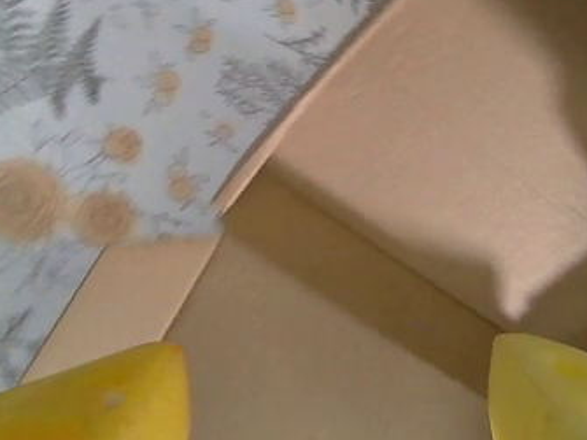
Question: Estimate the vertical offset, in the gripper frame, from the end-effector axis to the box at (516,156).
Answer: Down by 5.8 centimeters.

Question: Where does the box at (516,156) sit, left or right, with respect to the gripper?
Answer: Right.

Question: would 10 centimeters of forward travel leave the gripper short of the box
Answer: Yes.

